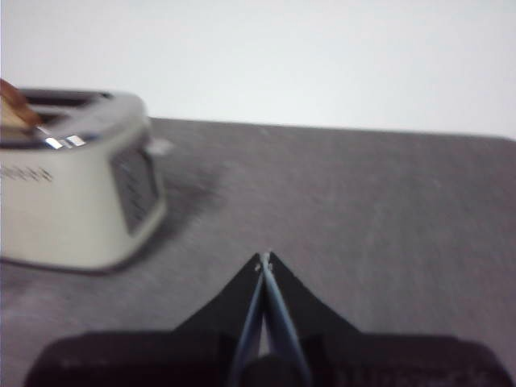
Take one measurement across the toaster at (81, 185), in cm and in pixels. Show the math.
Actual size ≈ 21.2 cm
Edge pixels: (77, 269), (86, 89)
Size in pixels = √((86 − 77)² + (269 − 89)²) = 180 px
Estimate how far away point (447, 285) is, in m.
0.405
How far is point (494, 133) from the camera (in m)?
0.709
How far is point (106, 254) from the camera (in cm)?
40.8
